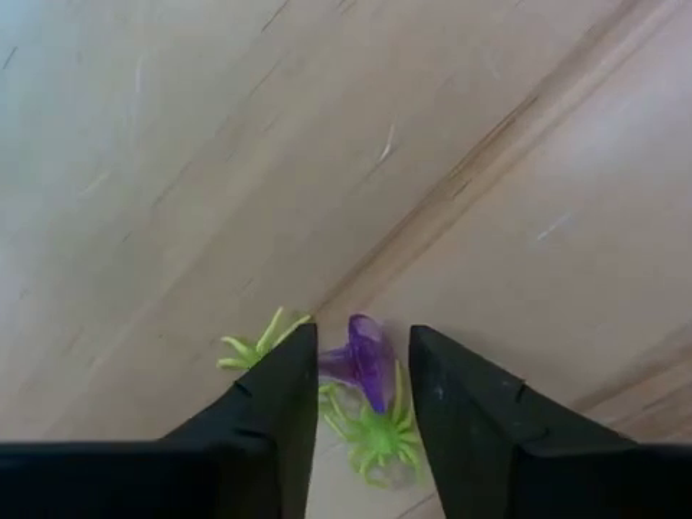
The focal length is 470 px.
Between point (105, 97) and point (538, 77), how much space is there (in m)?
0.10

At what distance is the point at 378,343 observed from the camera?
0.373 feet

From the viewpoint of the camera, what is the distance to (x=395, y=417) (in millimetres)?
118

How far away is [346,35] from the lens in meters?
0.10

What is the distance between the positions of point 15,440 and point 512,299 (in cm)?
17.2

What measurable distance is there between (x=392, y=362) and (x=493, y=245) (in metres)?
0.04

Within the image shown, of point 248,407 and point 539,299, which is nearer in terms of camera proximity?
point 248,407

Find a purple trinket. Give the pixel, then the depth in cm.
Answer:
(362, 356), 11.3 cm

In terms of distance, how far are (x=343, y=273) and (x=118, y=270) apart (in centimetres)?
6.5

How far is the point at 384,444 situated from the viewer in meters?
0.12

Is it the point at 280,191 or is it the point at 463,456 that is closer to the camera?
the point at 463,456

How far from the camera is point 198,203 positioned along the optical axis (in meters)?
0.12

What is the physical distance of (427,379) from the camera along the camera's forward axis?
9.1cm

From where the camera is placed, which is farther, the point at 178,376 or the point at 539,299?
the point at 178,376

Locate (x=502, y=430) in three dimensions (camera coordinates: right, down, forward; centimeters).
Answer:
(2.1, 2.3, 6.3)

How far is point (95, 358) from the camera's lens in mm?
137

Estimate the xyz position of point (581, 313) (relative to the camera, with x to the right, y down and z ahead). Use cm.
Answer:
(5.1, 1.2, 10.4)

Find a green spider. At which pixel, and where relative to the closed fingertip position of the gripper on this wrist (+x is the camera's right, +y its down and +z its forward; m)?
(376, 437), offset (0.003, 0.026, 0.010)

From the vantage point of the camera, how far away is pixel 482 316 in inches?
4.27
